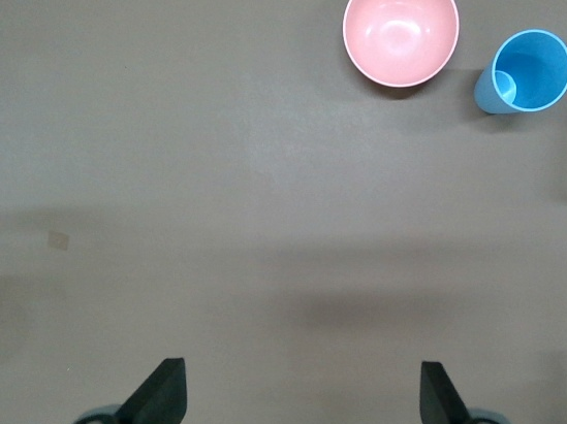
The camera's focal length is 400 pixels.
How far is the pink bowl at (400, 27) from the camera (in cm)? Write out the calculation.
True size ≈ 13.5 cm
Opposite edges: (343, 30), (458, 30)
Size in pixels = 458 - 343 = 115 px
Depth = focal length × true size / size in pixels = 400 × 13.5 / 115 = 47.0 cm
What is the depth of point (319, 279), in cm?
56.0
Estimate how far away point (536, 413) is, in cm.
57.3
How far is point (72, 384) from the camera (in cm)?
59.2
